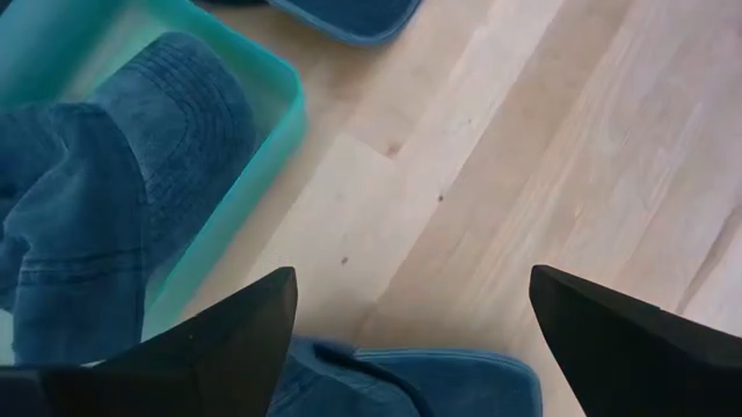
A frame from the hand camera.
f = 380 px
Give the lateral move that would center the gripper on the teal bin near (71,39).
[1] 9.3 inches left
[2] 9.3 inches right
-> 1
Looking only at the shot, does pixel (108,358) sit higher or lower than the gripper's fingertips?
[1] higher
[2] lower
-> 2
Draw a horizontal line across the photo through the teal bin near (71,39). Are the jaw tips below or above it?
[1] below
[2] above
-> 1
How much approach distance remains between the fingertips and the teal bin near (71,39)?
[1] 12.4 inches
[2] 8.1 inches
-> 2
